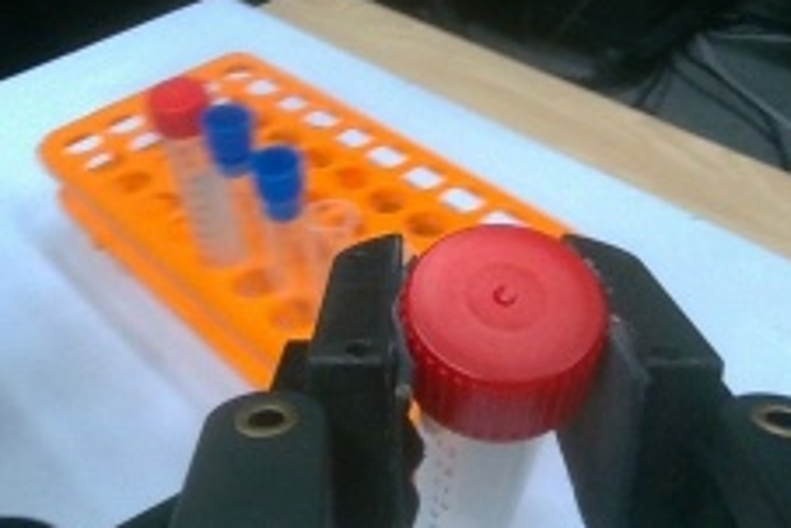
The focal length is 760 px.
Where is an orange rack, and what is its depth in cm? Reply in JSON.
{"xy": [418, 197], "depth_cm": 31.5}
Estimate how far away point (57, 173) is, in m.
0.342
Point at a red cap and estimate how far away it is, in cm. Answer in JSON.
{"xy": [502, 302], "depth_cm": 7.4}
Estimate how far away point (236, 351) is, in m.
0.294
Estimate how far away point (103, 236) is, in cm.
34.8
